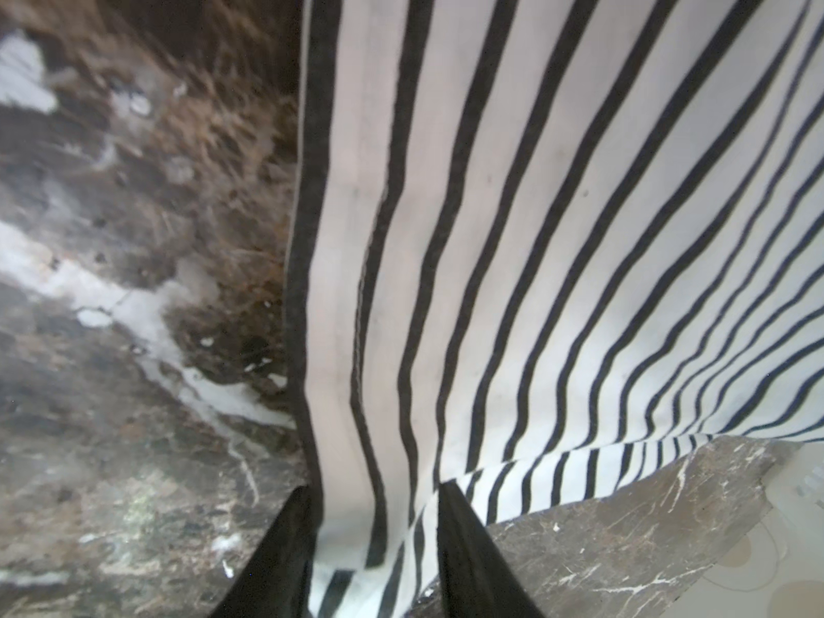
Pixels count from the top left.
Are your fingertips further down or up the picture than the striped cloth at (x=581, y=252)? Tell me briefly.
The fingertips are further down in the picture.
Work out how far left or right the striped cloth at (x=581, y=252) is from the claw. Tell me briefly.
Roughly 6.1 centimeters to the right for the striped cloth.
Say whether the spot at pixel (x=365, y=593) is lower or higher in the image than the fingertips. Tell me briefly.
In the image, the spot at pixel (x=365, y=593) appears lower than the fingertips.
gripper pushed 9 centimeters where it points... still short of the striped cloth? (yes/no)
no
